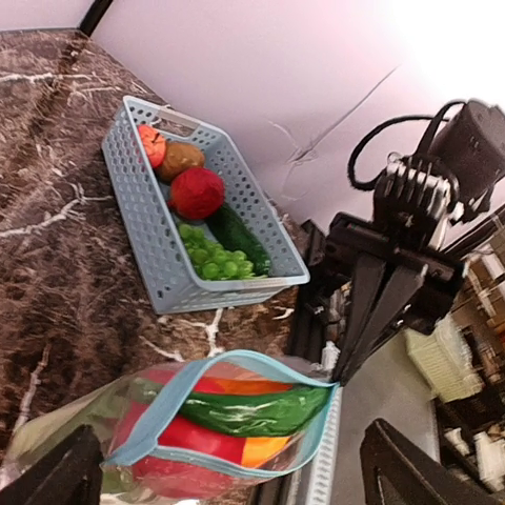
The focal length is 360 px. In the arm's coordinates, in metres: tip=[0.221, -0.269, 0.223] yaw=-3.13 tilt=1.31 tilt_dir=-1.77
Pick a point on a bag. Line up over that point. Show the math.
Bag: pixel (204, 428)
Where the gripper would land: (54, 491)
Gap right in the image ≈ 0.014 m
Gap up in the image ≈ 0.018 m
Image right, in the arm's axes = (cos(yaw), sin(yaw)) = (cos(-3.13), sin(-3.13)) = (-1.000, -0.012)
Image up, in the arm's axes = (-sin(yaw), cos(yaw)) = (0.012, -1.000)
Move = gap right × image right + gap up × image up = 0.014 × (-1.000, -0.012) + 0.018 × (0.012, -1.000) = (-0.014, -0.018) m
Target = tip + move = (0.221, -0.269) + (-0.014, -0.018) = (0.207, -0.287) m
Distance to move = √((-0.014)² + (-0.018)²) = 0.023 m
Already lined up (within 0.02 m)? 0.023 ≥ 0.02, so no
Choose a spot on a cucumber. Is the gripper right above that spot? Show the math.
Cucumber: pixel (227, 226)
Where the gripper would land: (54, 491)
Gap right in the image ≈ 0.136 m
Gap up in the image ≈ 0.370 m
Image right, in the arm's axes = (cos(yaw), sin(yaw)) = (cos(-3.13), sin(-3.13)) = (-1.000, -0.012)
Image up, in the arm's axes = (-sin(yaw), cos(yaw)) = (0.012, -1.000)
Move = gap right × image right + gap up × image up = 0.136 × (-1.000, -0.012) + 0.370 × (0.012, -1.000) = (-0.132, -0.372) m
Target = tip + move = (0.221, -0.269) + (-0.132, -0.372) = (0.089, -0.641) m
Distance to move = √((-0.132)² + (-0.372)²) = 0.395 m
Lined up (within 0.02 m)? 0.395 ≥ 0.02, so no
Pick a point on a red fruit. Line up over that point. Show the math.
Red fruit: pixel (197, 189)
Where the gripper would land: (54, 491)
Gap right in the image ≈ 0.063 m
Gap up in the image ≈ 0.362 m
Image right, in the arm's axes = (cos(yaw), sin(yaw)) = (cos(-3.13), sin(-3.13)) = (-1.000, -0.012)
Image up, in the arm's axes = (-sin(yaw), cos(yaw)) = (0.012, -1.000)
Move = gap right × image right + gap up × image up = 0.063 × (-1.000, -0.012) + 0.362 × (0.012, -1.000) = (-0.059, -0.363) m
Target = tip + move = (0.221, -0.269) + (-0.059, -0.363) = (0.162, -0.632) m
Distance to move = √((-0.059)² + (-0.363)²) = 0.368 m
Already lined up (within 0.02 m)? 0.368 ≥ 0.02, so no
